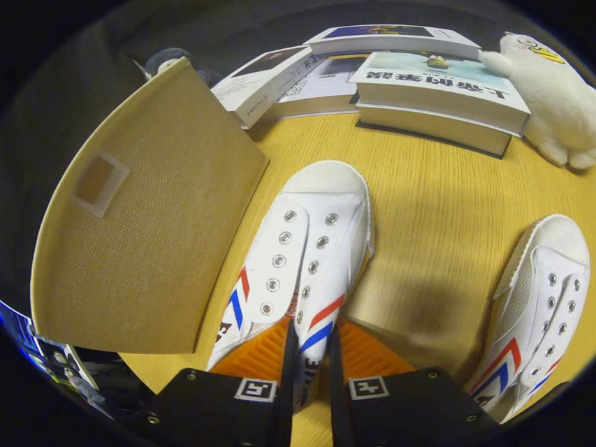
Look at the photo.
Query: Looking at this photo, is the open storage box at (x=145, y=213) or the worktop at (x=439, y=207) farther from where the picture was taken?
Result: the worktop
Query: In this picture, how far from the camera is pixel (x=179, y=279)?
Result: approx. 175mm
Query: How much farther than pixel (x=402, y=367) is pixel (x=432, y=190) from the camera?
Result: approx. 103mm
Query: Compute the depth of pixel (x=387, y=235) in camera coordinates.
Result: approx. 177mm
